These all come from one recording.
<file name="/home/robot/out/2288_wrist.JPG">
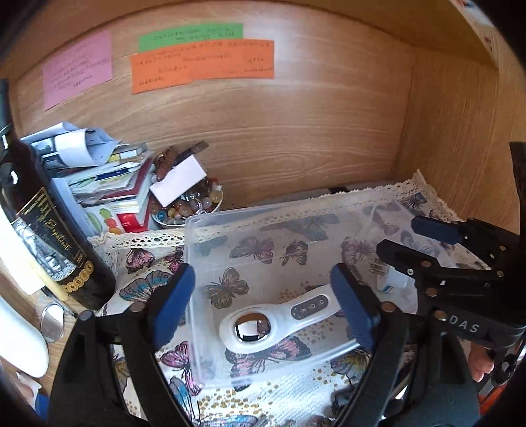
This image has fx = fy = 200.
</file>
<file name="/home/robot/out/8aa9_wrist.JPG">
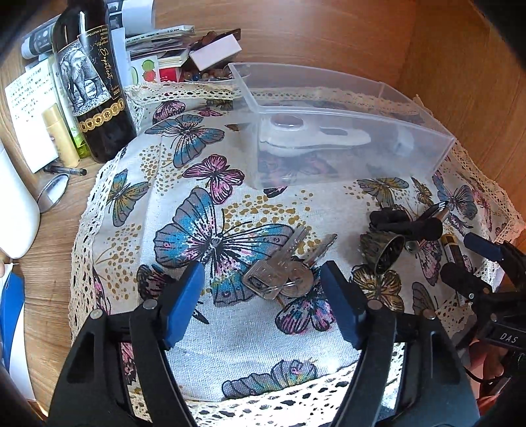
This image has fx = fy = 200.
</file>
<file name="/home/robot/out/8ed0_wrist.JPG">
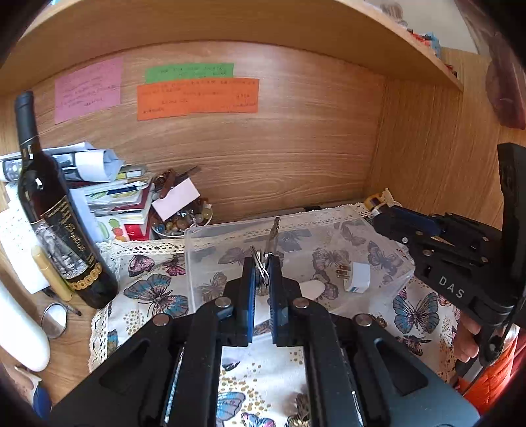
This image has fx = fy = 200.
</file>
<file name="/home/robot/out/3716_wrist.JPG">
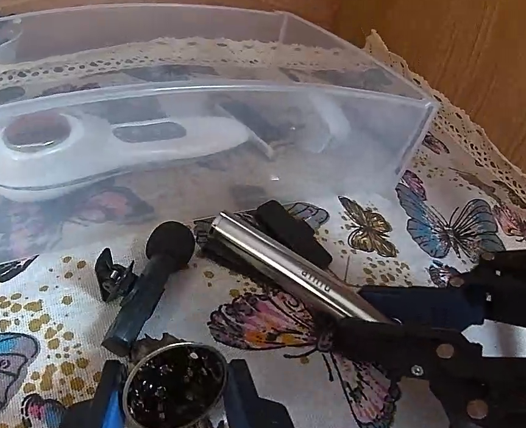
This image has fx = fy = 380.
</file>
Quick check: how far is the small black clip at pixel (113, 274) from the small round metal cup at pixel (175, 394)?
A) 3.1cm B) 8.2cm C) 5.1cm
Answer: C
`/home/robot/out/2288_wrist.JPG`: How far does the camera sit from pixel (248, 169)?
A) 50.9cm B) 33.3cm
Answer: B
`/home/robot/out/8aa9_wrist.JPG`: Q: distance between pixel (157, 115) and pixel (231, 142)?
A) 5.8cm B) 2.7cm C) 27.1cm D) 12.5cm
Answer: D
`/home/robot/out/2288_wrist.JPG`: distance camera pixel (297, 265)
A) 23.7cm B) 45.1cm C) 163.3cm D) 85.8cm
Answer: A
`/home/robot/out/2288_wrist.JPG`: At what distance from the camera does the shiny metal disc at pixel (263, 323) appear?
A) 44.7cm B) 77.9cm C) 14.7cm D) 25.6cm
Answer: C
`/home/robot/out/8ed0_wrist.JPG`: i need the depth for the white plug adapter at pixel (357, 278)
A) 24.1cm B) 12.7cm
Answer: A
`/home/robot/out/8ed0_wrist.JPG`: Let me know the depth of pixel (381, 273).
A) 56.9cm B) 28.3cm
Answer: B
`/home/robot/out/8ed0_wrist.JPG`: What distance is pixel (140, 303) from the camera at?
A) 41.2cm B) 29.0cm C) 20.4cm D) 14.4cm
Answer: C
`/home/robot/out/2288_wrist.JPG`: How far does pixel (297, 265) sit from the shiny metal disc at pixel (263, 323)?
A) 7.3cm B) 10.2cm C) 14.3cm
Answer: B
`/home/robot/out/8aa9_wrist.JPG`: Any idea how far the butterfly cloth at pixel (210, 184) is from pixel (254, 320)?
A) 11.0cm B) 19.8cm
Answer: A
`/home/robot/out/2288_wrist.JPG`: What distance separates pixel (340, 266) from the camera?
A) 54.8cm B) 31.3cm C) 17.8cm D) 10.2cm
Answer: D
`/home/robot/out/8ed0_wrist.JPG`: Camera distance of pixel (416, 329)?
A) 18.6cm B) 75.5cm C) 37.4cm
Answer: A
